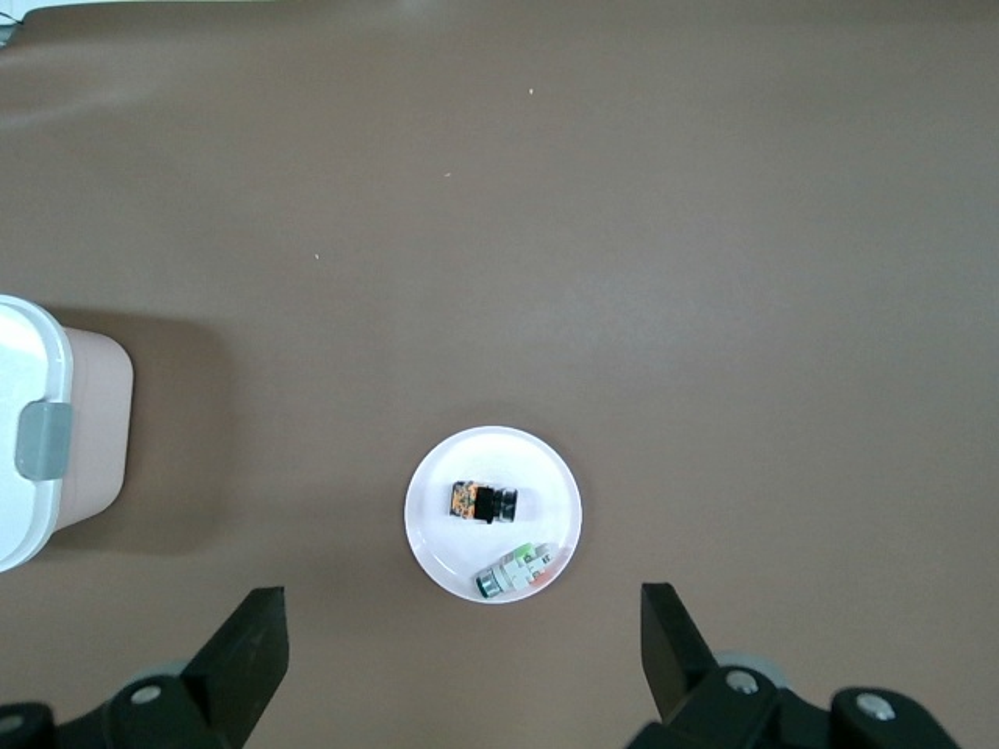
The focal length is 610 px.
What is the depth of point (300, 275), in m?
0.655
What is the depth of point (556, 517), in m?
0.638
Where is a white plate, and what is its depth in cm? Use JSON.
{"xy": [453, 546], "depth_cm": 64.1}
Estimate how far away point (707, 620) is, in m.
0.635
